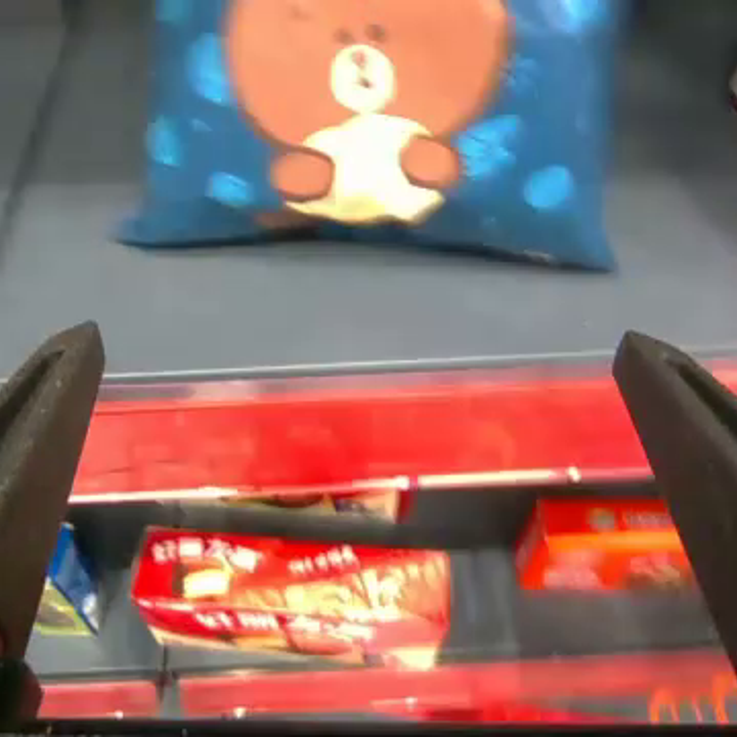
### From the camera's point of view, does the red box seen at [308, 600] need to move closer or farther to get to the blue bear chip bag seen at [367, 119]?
Closer

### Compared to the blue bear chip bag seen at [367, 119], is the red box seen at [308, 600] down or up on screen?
Down

